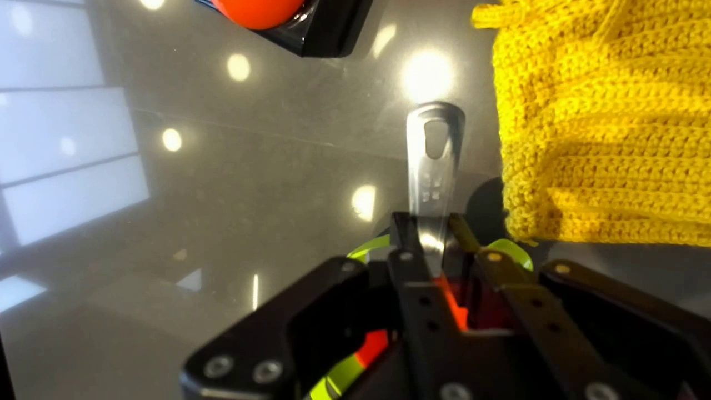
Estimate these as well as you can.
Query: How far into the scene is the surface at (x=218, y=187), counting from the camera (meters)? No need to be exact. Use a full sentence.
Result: From where the picture was taken, the surface at (x=218, y=187) is about 0.47 m away.
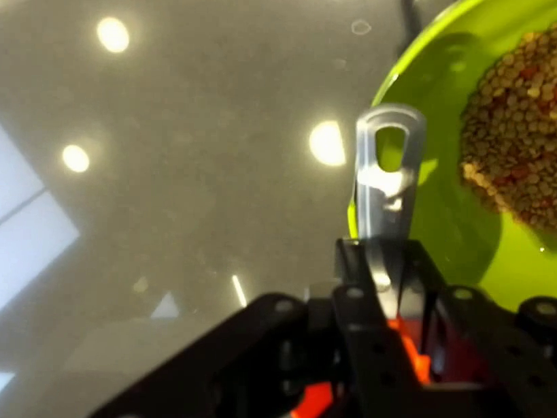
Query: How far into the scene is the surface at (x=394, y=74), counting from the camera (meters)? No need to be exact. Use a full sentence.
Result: From where the picture was taken, the surface at (x=394, y=74) is about 0.19 m away.
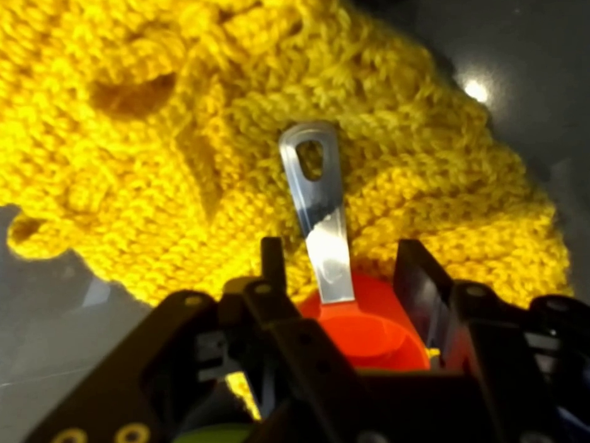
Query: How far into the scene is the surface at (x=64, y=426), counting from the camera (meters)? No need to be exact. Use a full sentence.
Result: From where the picture was taken, the surface at (x=64, y=426) is about 0.08 m away.
